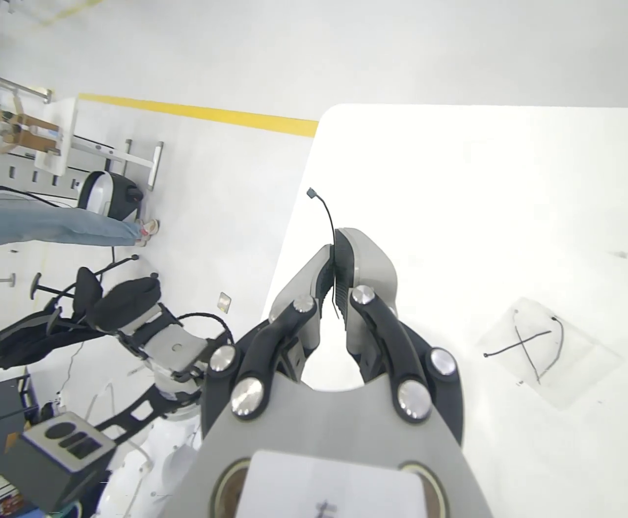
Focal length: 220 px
In this image, the depth of the spot at (187, 114) is roughly two hundred centimetres.
In this image, the depth of the spot at (378, 83) is roughly one hundred sixteen centimetres.
In this image, the depth of the spot at (359, 291) is roughly nine centimetres.
In this image, the depth of the spot at (169, 242) is roughly two hundred centimetres.
In this image, the depth of the spot at (288, 385) is roughly six centimetres.
In this image, the depth of the spot at (564, 371) is roughly twenty-nine centimetres.
Relative to the camera, the spot at (537, 443) sits at a depth of twenty-nine centimetres.
The direct distance between the spot at (187, 114) and the spot at (564, 371) works out to two hundred seventy-two centimetres.
